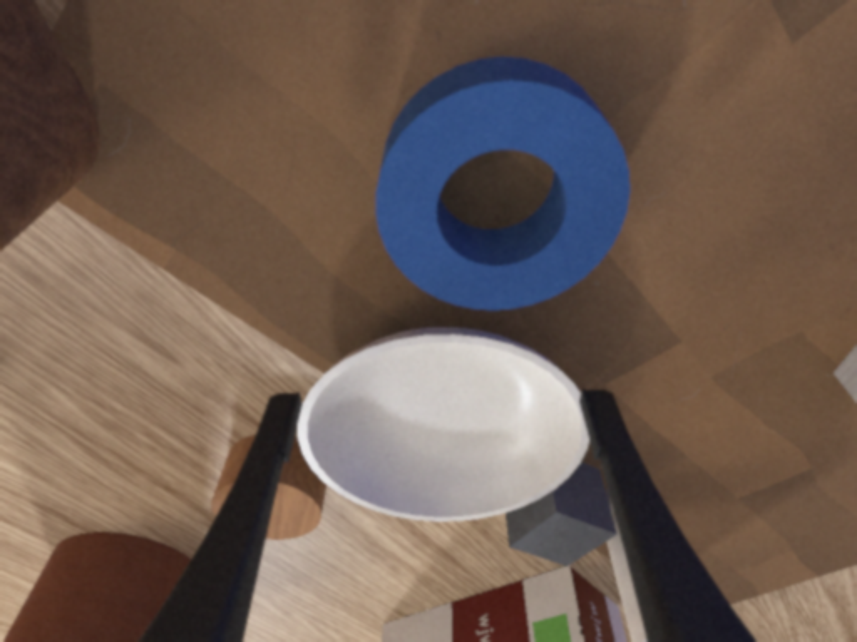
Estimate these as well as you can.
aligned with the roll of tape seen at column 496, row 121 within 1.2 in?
No
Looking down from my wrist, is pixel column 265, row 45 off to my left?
Yes
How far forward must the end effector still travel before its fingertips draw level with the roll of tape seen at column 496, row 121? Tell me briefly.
0.8 in in the pointing direction.
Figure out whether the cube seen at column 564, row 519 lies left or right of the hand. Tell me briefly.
Right, that's it.
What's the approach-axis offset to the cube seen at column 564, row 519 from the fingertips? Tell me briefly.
Something like 0.4 in.
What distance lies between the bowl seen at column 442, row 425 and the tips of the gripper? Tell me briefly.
approx 2.6 in
